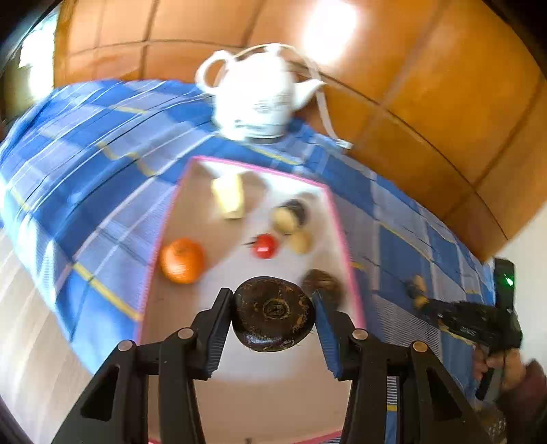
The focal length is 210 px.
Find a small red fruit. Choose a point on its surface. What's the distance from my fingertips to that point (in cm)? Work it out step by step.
Where the fingertips would meet: pixel (271, 293), depth: about 13.1 cm
Small red fruit: pixel (264, 246), depth: about 20.4 cm
Forward = object depth - fingertip depth = 20.4 - 13.1 = 7.3 cm
Right of the fingertips: about -0.7 cm
Down from the fingertips: about -2.7 cm
Total distance = sqrt(forward^2 + right^2 + down^2) = sqrt(7.3^2 + (-0.7)^2 + (-2.7)^2) = 7.8 cm
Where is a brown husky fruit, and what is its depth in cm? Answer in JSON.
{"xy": [324, 282], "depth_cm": 19.2}
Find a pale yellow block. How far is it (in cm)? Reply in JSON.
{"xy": [230, 200], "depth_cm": 21.9}
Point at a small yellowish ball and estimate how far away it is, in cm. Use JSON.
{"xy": [301, 241], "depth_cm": 22.2}
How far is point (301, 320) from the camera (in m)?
0.104
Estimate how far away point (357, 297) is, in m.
0.192
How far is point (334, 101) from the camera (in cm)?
42.4
